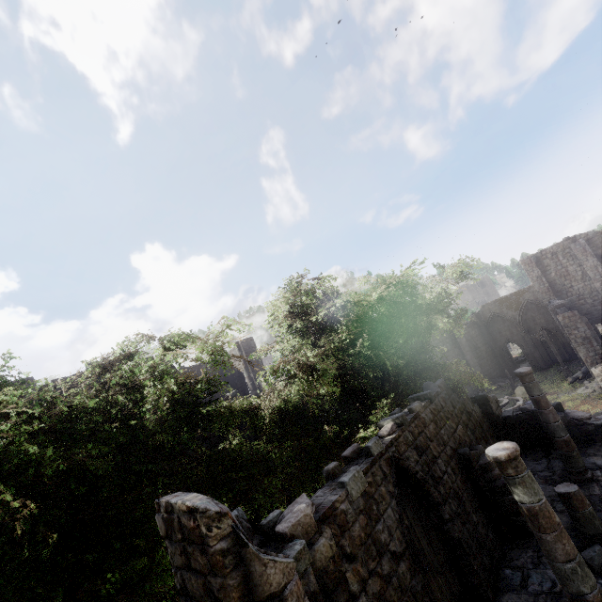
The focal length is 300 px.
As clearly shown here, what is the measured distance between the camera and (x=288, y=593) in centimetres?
366

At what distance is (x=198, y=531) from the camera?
3.70 meters

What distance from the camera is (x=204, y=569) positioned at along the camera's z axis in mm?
3678

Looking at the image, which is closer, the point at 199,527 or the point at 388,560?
the point at 199,527

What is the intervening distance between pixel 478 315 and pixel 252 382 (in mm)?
32598

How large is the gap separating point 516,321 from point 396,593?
138ft

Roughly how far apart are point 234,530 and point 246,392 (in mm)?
25325

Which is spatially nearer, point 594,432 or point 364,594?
point 364,594

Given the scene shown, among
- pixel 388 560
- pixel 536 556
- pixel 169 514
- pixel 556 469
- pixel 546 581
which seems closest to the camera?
pixel 169 514

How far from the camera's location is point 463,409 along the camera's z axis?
39.3 ft

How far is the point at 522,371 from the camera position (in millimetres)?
11320

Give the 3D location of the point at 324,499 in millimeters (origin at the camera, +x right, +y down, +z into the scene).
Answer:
(456, 3780, 5719)

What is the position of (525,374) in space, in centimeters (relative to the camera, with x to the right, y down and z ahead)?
(836, 275, 1121)

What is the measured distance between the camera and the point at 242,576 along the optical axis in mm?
3633

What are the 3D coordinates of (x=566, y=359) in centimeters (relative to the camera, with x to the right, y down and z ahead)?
(3233, 715, 3662)

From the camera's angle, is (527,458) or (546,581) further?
(527,458)

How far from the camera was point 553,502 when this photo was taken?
33.0ft

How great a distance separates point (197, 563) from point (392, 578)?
13.4 feet

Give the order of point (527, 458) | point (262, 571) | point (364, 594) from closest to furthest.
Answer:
point (262, 571), point (364, 594), point (527, 458)

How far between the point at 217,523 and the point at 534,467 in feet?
46.3

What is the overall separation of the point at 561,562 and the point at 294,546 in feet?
16.6

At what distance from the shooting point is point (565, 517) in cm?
925

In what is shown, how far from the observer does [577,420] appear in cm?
1248
